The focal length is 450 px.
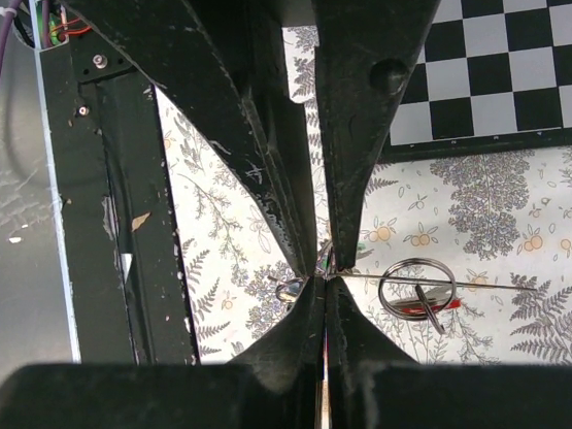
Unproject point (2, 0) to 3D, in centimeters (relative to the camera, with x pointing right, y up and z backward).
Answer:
(-31.4, 23.8, -53.4)

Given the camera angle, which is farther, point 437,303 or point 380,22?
point 437,303

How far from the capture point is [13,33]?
0.529m

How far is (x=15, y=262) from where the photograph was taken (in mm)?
493

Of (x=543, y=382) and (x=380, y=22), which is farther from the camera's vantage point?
(x=380, y=22)

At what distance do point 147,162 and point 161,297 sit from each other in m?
0.137

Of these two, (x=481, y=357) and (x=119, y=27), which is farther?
(x=481, y=357)

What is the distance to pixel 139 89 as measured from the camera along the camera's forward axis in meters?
0.481

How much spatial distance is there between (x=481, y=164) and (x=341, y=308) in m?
0.329

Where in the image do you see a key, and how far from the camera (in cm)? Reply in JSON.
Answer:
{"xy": [416, 286], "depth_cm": 38.7}

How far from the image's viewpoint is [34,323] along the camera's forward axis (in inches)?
18.87

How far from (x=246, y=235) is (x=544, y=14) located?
33.1 cm

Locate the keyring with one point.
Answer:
(451, 285)

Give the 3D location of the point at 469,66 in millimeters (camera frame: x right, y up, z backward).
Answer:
(161, 129, -380)

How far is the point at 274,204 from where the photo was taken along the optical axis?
122mm

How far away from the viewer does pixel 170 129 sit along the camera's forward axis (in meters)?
0.468

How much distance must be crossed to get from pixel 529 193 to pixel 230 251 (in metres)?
0.280

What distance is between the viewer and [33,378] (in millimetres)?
35

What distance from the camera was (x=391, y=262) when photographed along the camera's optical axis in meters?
0.397
